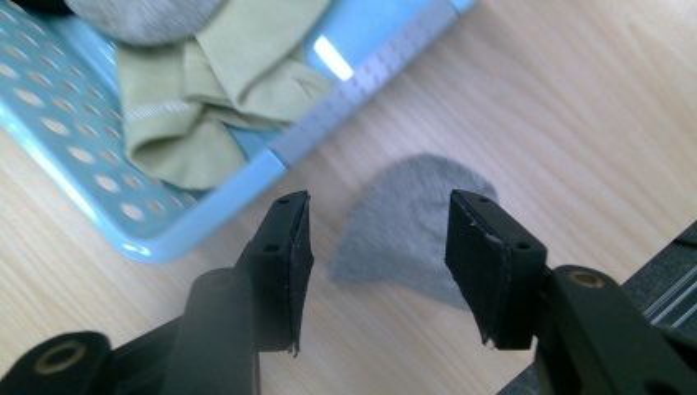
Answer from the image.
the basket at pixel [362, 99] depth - 12.3 centimetres
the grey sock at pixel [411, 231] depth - 20.7 centimetres
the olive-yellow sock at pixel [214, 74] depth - 18.7 centimetres
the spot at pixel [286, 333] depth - 7.6 centimetres
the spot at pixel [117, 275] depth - 21.3 centimetres
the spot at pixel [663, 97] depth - 20.2 centimetres
